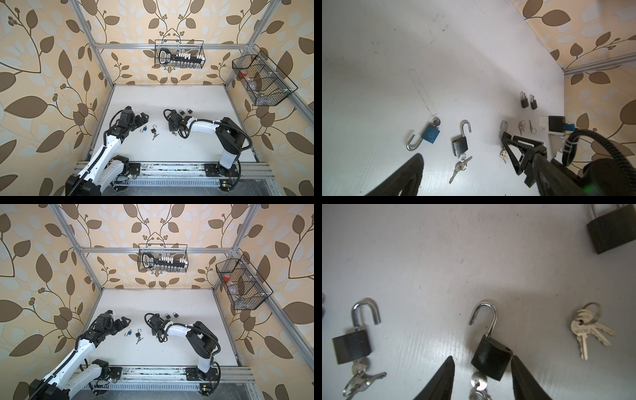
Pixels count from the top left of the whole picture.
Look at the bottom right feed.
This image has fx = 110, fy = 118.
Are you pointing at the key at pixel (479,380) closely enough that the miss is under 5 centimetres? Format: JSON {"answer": true}
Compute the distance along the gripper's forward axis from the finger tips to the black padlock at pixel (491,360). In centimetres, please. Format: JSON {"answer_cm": 0.5}
